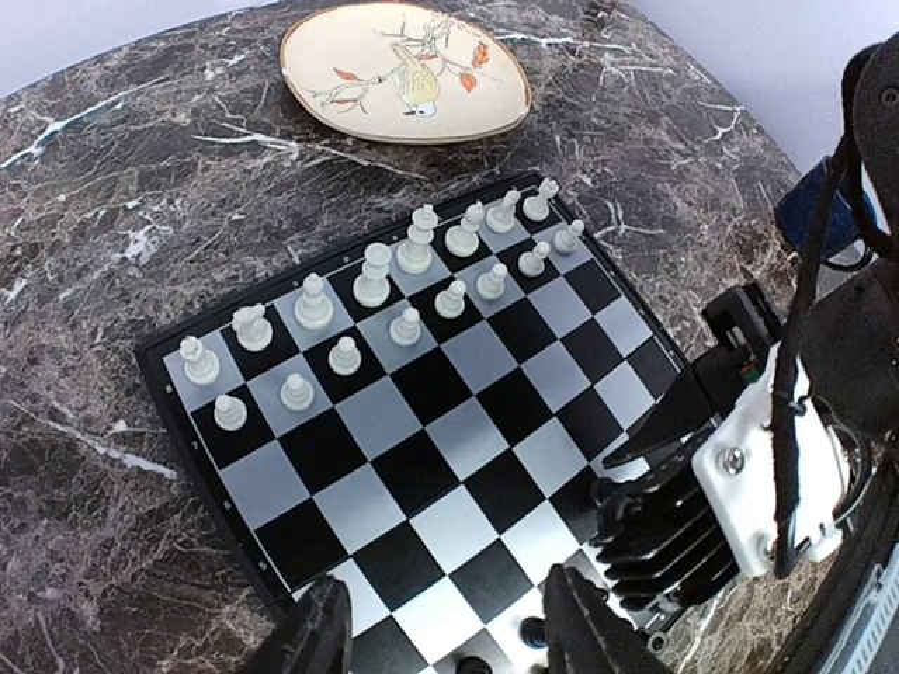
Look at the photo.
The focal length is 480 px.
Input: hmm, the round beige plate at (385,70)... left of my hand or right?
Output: The answer is left.
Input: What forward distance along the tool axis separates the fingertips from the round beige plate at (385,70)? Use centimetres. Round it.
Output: About 34 cm, forward only.
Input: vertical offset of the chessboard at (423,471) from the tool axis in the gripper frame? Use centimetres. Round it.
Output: Shift 6 cm down.
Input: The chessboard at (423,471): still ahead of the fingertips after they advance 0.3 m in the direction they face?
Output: no
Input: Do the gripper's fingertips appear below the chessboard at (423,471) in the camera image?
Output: Yes.
